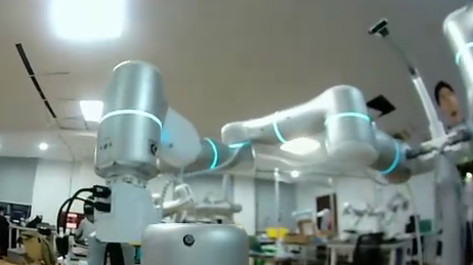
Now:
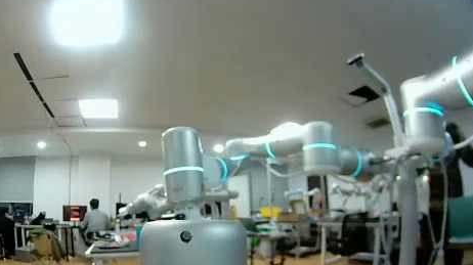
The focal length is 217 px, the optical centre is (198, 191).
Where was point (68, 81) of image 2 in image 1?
[68, 78]
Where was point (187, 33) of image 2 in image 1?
[192, 29]
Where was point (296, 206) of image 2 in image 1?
[304, 226]
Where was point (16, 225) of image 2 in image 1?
[11, 226]
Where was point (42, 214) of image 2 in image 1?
[39, 217]
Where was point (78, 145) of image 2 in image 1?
[79, 150]
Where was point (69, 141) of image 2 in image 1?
[70, 145]
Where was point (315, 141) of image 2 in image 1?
[343, 110]
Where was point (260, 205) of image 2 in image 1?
[266, 225]
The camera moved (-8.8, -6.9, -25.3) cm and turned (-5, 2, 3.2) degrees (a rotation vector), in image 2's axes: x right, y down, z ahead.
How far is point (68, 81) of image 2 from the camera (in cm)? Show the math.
In image 1: (68, 78)
Lens distortion: too large to triangulate
Depth by eye ≈ 209.8 cm
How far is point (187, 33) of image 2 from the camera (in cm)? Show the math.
In image 1: (192, 29)
Lens distortion: too large to triangulate
Depth by eye ≈ 165.3 cm
